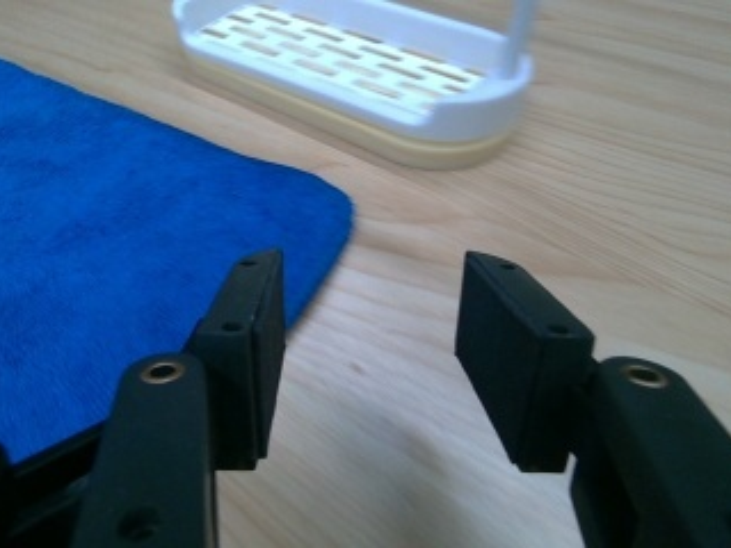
* **farther from camera (point (350, 190) vs point (359, 398)):** point (350, 190)
* **distance from camera to point (565, 188):** 18.7 centimeters
* **depth gap point (181, 163) vs point (129, 291):** 3.5 centimeters
* **proximity winner point (542, 186) vs point (193, 380):** point (193, 380)
* **real distance point (542, 186) to point (350, 190):** 7.1 centimeters
